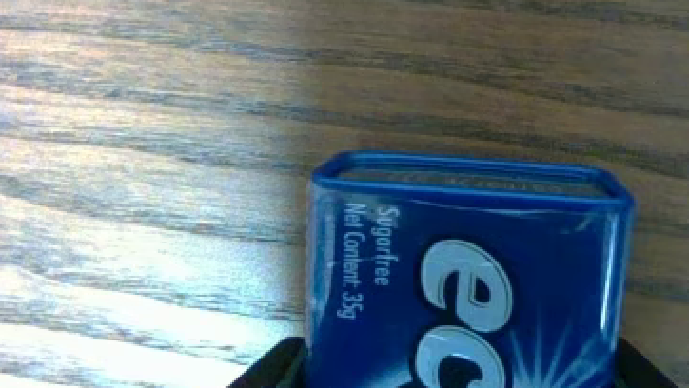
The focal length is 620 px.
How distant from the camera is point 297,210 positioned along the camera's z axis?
9.8 centimetres

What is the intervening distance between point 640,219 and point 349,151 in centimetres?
4.4

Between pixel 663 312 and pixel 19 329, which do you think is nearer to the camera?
pixel 663 312

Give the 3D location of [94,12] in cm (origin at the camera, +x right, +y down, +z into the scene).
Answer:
(-3.7, -2.7, 9.7)

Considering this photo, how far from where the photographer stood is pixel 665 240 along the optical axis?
0.086m

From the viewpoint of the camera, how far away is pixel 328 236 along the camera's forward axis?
0.076 meters

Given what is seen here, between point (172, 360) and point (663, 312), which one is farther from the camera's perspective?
point (172, 360)

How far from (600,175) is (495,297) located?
0.080 feet

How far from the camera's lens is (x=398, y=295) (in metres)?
0.075

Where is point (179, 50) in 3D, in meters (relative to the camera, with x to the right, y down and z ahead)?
(-0.024, -0.022, 0.096)

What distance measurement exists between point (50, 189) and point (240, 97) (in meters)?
0.035

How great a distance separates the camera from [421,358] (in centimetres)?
7.5

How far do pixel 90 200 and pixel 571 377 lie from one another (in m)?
0.077

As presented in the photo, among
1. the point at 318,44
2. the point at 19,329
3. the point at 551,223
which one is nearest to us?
the point at 551,223

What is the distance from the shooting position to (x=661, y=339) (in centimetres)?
9.0

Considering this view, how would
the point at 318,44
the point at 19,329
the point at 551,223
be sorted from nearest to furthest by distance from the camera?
the point at 551,223 < the point at 318,44 < the point at 19,329

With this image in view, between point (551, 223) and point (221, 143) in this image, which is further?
point (221, 143)

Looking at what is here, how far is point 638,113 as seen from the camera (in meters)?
0.082

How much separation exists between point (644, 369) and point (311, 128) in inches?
2.25

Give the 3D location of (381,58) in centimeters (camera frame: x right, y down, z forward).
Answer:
(0.5, -2.0, 8.9)

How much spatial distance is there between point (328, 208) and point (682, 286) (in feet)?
0.180

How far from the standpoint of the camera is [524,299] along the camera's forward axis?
7.1 cm

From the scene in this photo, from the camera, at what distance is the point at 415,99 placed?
89mm
